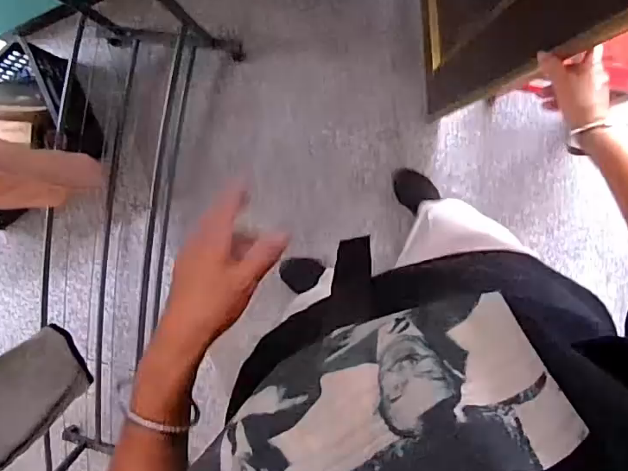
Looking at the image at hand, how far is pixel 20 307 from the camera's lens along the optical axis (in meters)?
1.439

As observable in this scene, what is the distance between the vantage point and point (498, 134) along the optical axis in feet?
4.394

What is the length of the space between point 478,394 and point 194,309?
21.8 cm

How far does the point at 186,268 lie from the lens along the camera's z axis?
0.391m

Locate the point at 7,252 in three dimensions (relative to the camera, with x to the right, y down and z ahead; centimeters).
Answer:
(-92.4, 6.6, 141.1)

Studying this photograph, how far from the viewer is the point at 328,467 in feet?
0.769

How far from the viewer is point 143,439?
0.357 metres

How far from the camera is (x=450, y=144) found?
1.349 meters

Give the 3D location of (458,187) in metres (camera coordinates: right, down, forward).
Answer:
(0.384, -0.127, 1.378)

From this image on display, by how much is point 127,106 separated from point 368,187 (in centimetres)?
67.2

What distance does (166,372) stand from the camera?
14.06 inches

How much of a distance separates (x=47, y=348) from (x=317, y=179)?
2.688 feet

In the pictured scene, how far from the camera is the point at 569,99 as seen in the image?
477 mm

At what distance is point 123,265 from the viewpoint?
4.542 feet

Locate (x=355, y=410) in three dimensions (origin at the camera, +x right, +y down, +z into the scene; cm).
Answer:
(1.9, 8.5, 24.9)
